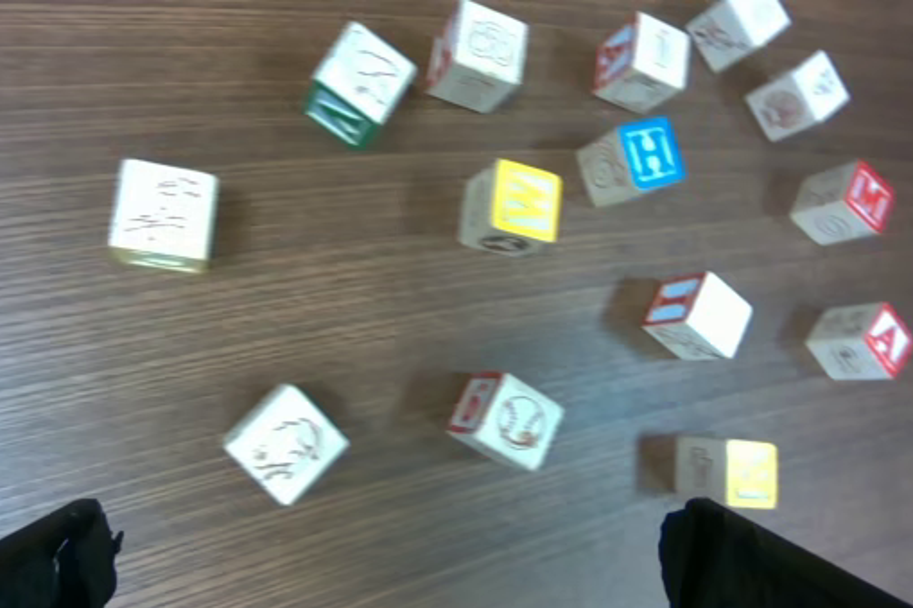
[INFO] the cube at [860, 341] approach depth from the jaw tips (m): 0.193
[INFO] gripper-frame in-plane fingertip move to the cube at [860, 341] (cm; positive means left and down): (-24.0, 6.6)
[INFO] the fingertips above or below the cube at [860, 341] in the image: below
